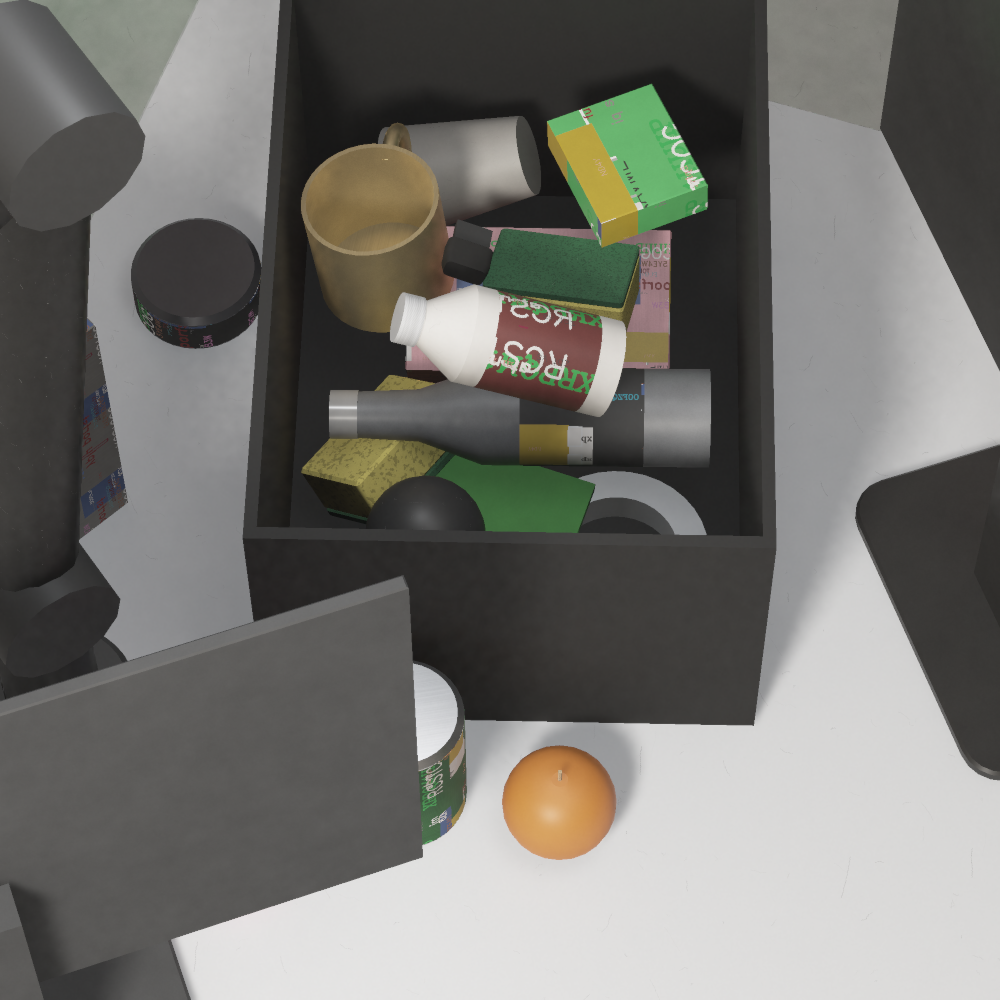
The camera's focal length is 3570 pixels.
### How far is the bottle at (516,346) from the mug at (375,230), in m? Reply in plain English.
The distance separating the bottle at (516,346) and the mug at (375,230) is roughly 0.21 meters.

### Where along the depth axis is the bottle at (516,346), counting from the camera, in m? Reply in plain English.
Along the camera's viewing axis, the bottle at (516,346) is 2.08 meters out.

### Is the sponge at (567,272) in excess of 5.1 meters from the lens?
No.

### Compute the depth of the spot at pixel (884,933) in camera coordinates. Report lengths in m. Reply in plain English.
Along the camera's viewing axis, the spot at pixel (884,933) is 2.12 meters out.

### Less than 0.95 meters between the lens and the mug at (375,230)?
No.

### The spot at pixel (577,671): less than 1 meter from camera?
No.

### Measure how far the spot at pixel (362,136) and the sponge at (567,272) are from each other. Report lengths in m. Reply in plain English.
distance from the spot at pixel (362,136) to the sponge at (567,272) is roughly 0.23 meters

